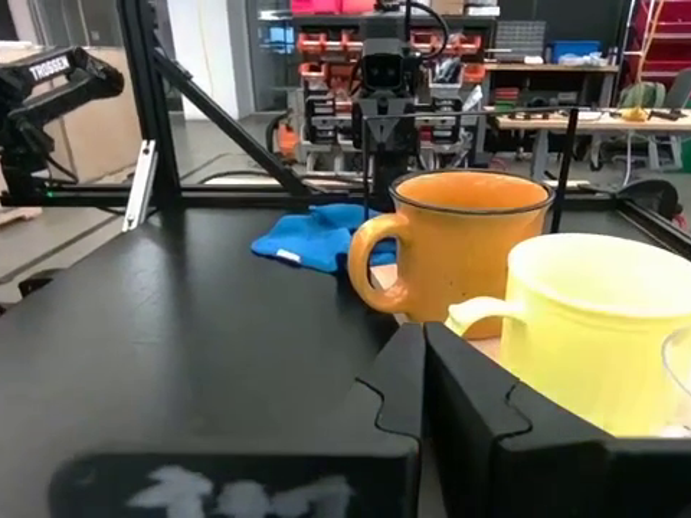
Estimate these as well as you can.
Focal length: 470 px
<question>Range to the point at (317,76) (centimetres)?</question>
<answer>218.1</answer>
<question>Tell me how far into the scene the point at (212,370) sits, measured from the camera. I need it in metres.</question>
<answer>0.366</answer>
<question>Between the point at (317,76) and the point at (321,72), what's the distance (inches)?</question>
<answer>1.1</answer>
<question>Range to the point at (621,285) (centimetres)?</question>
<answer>20.2</answer>
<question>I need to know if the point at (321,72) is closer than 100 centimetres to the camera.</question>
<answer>No.</answer>
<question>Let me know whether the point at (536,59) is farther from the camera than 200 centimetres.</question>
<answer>Yes.</answer>
